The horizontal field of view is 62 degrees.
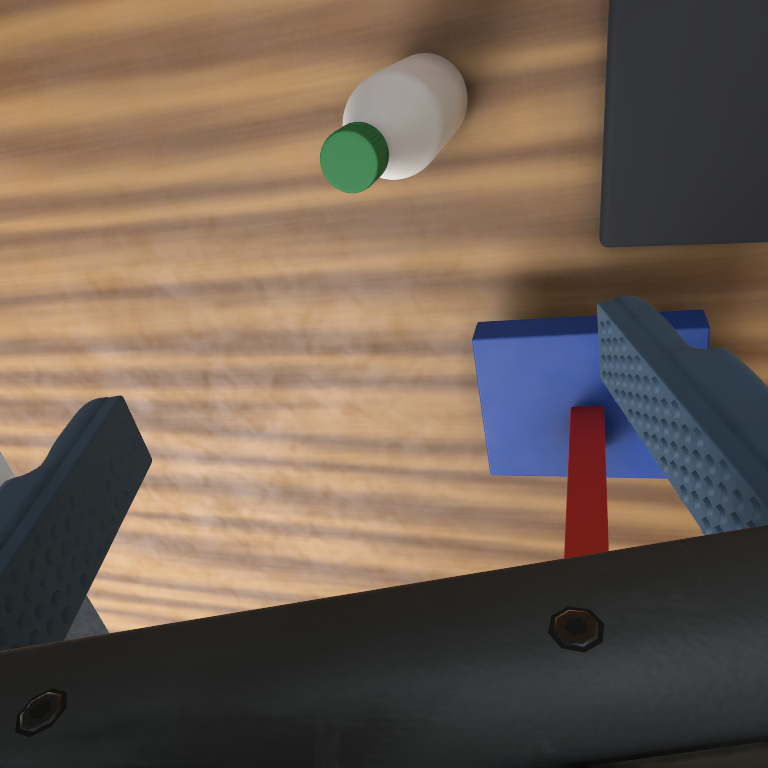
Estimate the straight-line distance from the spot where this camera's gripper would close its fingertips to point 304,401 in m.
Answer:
0.48

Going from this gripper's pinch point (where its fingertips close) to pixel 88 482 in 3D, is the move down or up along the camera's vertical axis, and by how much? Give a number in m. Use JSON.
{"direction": "down", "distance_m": 0.020}

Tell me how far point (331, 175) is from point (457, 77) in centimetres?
16.7

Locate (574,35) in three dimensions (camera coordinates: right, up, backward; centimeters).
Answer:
(12.1, 22.2, -41.0)

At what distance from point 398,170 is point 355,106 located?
0.04 metres

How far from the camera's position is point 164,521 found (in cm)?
78.7

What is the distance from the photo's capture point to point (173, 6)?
1.524 feet

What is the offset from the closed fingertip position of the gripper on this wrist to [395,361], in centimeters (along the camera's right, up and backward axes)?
(1.6, 2.0, -42.3)

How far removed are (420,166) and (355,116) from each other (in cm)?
5.3

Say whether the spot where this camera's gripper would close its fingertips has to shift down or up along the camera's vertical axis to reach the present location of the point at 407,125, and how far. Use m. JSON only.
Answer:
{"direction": "up", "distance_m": 0.137}

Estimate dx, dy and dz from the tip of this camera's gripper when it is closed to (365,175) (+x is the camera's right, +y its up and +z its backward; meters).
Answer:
(-0.004, 0.100, -0.156)

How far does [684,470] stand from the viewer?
0.11 meters

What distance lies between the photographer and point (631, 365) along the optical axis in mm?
126

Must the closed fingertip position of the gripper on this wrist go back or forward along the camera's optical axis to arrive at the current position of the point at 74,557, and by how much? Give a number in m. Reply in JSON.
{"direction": "back", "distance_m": 0.031}

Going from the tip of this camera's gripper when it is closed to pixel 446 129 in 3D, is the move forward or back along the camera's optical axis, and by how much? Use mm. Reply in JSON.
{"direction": "forward", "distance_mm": 227}

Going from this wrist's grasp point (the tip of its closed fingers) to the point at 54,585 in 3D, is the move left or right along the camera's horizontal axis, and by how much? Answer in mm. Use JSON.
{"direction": "left", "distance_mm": 53}

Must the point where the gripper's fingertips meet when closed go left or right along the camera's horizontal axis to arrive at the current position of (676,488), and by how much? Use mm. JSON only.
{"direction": "right", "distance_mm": 57}

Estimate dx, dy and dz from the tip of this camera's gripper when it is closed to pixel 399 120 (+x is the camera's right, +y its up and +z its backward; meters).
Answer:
(0.013, 0.138, -0.184)

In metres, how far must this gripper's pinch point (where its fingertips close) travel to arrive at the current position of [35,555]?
0.07

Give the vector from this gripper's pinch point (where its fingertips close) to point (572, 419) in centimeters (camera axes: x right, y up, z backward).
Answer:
(14.2, -2.5, -31.6)
